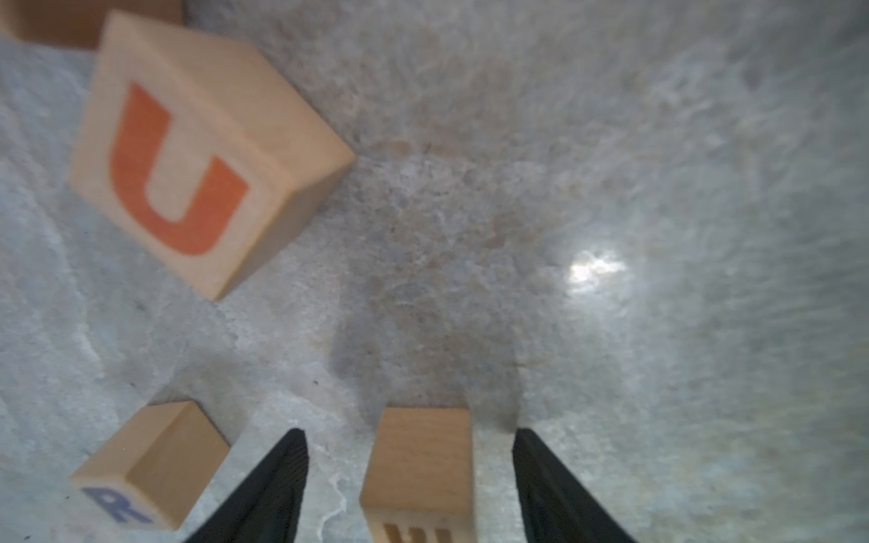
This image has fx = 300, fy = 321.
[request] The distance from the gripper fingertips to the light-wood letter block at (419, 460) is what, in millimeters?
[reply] 8 millimeters
